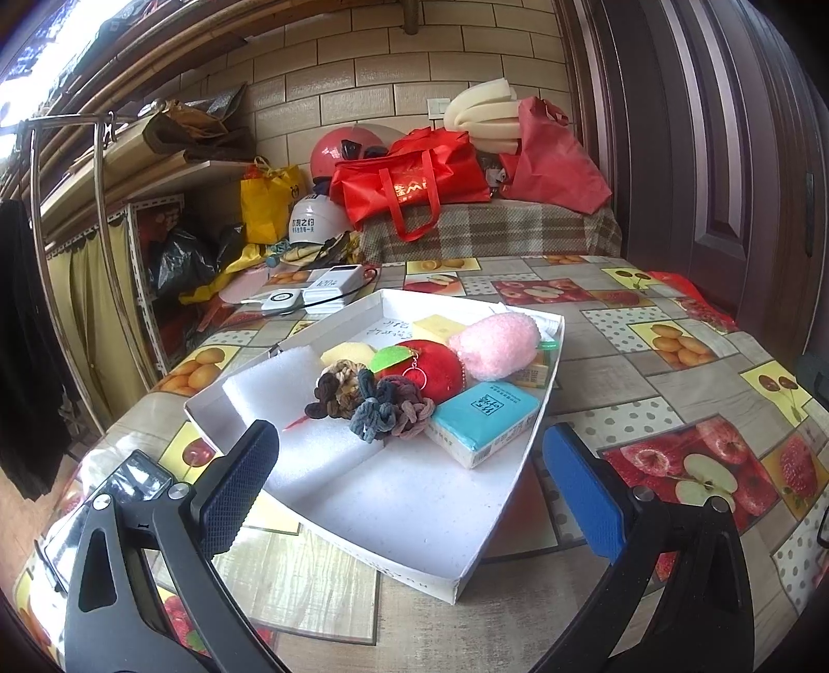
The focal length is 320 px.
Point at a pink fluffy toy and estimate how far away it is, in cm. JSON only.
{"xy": [492, 341], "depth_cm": 23.5}
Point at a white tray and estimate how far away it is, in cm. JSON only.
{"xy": [414, 512], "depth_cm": 17.5}
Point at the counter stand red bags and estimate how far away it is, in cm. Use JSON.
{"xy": [414, 175], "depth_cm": 73.3}
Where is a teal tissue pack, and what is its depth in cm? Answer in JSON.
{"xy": [481, 420], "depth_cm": 20.6}
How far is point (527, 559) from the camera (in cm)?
13.9
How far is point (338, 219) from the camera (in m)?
0.902
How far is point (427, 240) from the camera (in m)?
0.811
